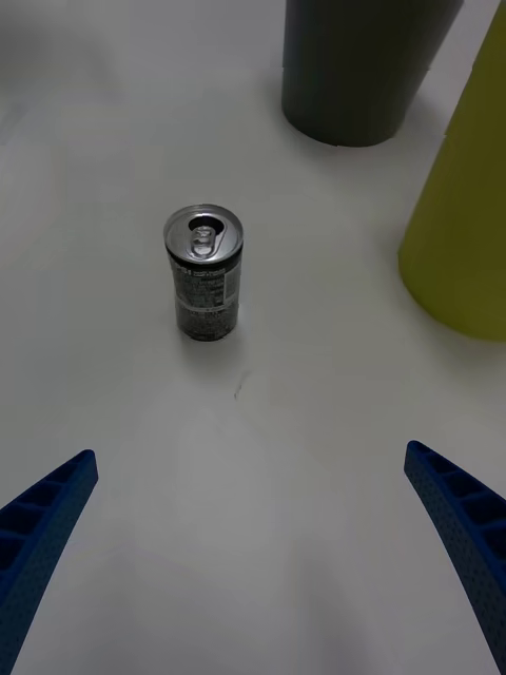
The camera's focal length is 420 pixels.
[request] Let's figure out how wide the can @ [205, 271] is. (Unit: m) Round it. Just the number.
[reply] 0.05
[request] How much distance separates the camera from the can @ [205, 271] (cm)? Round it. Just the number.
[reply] 26
